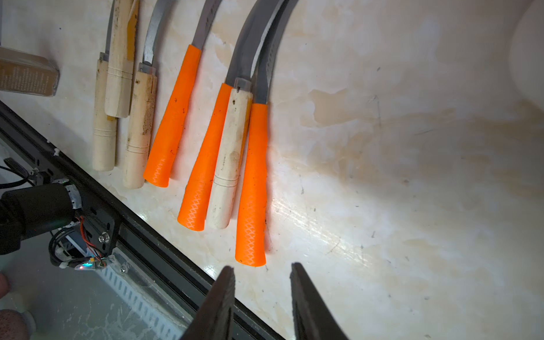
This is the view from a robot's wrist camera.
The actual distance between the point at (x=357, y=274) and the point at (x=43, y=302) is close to 23.1 inches.
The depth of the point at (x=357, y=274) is 7.1 inches.
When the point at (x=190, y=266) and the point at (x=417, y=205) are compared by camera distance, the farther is the point at (x=190, y=266).
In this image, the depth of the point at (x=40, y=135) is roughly 12.6 inches.
